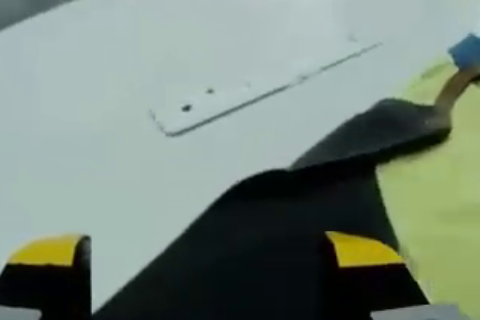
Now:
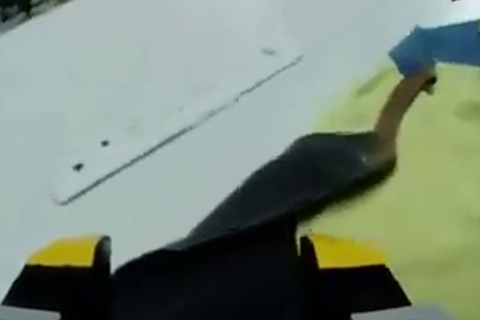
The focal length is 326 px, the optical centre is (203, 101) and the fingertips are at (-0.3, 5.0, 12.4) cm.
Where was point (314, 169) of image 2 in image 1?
[394, 120]
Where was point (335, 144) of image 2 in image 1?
[407, 108]
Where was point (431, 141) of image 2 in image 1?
[477, 122]
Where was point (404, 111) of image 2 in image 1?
[457, 95]
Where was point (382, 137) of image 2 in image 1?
[440, 111]
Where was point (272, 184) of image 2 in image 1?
[361, 128]
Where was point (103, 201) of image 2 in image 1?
[210, 137]
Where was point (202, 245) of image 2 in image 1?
[305, 170]
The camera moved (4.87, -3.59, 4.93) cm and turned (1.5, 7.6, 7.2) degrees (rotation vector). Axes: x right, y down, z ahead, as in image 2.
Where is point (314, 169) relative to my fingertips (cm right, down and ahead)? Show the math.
In image 1: (394, 120)
Lens distortion: noticeable, but triangulation still works here
Without the rotation = (394, 120) rotated by (-1.5, -7.6, -7.2) degrees = (341, 107)
Shift in y = 107 - 169 = -62 px
Pixels from centre = 107 - 101 = 6 px
Depth = (focal length * move down - pixels from centre * move ahead) / shift = (326 * (-3.59) - 6 * 4.93) / (-62) = (-1170.34 - 29.58) / (-62) = -1199.92 / (-62) = 19.4 cm
Right of the camera ~ 7.0 cm
Down from the camera ~ 4.2 cm
Offset = (right, down, depth) - fingertips = (7.0, 4.2, 19.4) - (-0.3, 5.0, 12.4) = (7.3, -0.8, 7.0) cm
Between the fingers? no
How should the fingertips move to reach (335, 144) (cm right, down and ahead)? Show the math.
In image 1: (407, 108)
Lens distortion: too large to triangulate
Depth by eye ~ 20.4 cm
Right of the camera ~ 8.9 cm
Down from the camera ~ 2.9 cm
Offset = (right, down, depth) - fingertips = (8.9, 2.9, 20.4) - (-0.3, 5.0, 12.4) = (9.2, -2.1, 8.0) cm
Between the fingers? no
